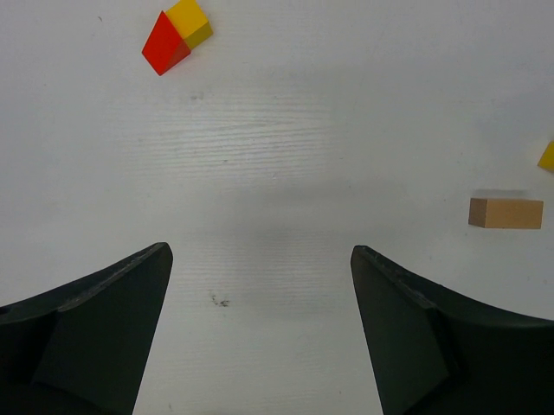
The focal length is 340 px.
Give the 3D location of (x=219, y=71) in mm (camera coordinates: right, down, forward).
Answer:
(-46, -121, 287)

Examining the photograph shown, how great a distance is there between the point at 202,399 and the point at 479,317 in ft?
1.049

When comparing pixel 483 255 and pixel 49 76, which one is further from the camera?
pixel 483 255

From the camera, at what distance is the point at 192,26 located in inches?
10.22

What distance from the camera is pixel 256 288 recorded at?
31.1cm

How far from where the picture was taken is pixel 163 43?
26.6cm

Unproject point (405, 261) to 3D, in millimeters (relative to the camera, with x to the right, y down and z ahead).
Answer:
(122, 45, 312)

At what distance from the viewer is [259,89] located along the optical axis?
0.952 ft

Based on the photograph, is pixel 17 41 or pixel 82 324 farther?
pixel 17 41

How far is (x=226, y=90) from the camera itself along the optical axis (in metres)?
0.289

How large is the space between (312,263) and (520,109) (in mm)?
231

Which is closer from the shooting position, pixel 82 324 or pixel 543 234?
pixel 82 324

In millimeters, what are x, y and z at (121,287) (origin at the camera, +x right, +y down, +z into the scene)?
(-47, 23, 104)

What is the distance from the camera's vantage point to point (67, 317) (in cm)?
7.7

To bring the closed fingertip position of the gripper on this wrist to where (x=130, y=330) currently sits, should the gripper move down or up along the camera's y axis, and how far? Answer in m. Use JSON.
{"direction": "down", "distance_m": 0.022}

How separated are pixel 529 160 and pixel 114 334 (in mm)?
356

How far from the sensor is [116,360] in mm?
101

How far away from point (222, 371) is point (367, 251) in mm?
247

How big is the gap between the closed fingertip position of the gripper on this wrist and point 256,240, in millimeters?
157

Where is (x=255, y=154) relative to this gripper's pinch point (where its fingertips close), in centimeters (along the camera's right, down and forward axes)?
(-1.0, -6.8, 14.7)

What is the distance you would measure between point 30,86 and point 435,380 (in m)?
0.353

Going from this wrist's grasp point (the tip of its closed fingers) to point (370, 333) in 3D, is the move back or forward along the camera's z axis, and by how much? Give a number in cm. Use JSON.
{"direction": "back", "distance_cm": 2.6}

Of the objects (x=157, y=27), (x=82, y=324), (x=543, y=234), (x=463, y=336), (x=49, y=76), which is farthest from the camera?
(x=543, y=234)

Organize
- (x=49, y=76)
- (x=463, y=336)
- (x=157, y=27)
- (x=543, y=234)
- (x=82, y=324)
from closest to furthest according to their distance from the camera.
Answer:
(x=463, y=336)
(x=82, y=324)
(x=157, y=27)
(x=49, y=76)
(x=543, y=234)

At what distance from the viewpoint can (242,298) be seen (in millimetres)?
312

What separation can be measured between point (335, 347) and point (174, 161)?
228 millimetres

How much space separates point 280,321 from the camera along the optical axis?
12.42 inches
